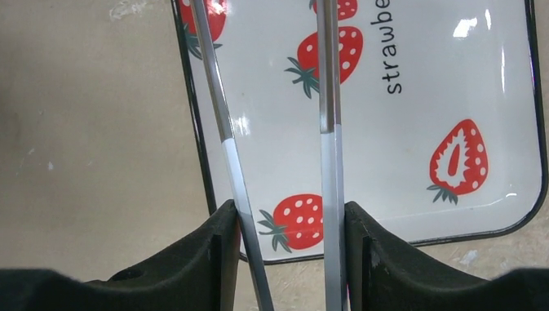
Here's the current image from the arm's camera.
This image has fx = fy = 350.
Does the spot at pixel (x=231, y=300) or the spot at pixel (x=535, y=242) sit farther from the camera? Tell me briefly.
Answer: The spot at pixel (x=535, y=242) is farther.
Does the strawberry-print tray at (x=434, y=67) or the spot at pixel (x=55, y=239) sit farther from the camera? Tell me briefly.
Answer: The spot at pixel (x=55, y=239) is farther.
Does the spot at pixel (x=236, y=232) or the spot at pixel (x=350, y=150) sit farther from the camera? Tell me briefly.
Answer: The spot at pixel (x=350, y=150) is farther.
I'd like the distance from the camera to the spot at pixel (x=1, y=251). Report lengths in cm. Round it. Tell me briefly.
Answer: It's about 34 cm away.
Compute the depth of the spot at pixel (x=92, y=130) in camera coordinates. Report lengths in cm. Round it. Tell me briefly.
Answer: Roughly 32 cm from the viewpoint.
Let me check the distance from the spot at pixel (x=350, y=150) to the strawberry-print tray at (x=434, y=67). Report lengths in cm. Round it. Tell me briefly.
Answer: Around 9 cm.
